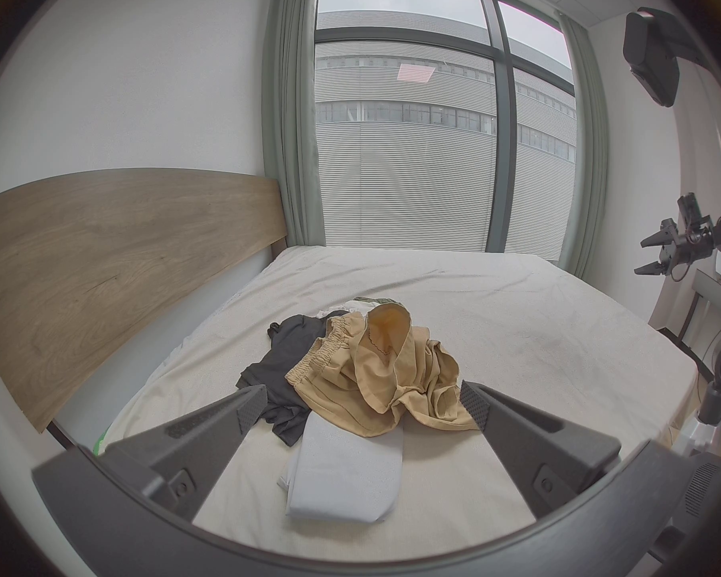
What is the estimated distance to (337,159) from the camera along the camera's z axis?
1.321 m

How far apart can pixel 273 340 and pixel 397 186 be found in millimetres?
1346

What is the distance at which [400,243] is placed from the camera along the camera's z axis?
154.7 centimetres

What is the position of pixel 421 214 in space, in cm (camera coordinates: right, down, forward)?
(46.4, -55.7, 146.9)

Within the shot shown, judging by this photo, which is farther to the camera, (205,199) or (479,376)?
(205,199)

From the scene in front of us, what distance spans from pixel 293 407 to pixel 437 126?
177.1 cm

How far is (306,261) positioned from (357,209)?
25.06 inches

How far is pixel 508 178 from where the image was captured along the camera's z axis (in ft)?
3.938

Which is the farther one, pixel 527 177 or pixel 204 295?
pixel 527 177

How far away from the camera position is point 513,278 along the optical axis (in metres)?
0.910

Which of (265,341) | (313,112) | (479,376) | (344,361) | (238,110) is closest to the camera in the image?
(344,361)

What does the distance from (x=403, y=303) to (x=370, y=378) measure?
39.9cm

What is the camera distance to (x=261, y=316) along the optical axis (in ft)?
2.010

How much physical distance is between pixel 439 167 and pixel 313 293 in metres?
1.311

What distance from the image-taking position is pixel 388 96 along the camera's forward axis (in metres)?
1.122

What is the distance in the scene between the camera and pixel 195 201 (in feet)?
1.791

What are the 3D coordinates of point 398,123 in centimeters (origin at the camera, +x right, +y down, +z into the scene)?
(26.9, -117.1, 120.9)

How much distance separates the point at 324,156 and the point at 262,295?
1.133m

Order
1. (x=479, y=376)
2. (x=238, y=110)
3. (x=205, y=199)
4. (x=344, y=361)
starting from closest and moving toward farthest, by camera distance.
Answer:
(x=344, y=361) → (x=479, y=376) → (x=205, y=199) → (x=238, y=110)

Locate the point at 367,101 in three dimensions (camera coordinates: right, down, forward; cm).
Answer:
(5.0, -132.8, 114.5)

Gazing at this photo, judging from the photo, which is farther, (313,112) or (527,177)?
(527,177)

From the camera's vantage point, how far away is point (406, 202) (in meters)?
1.438

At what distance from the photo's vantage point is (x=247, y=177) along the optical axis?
0.863m
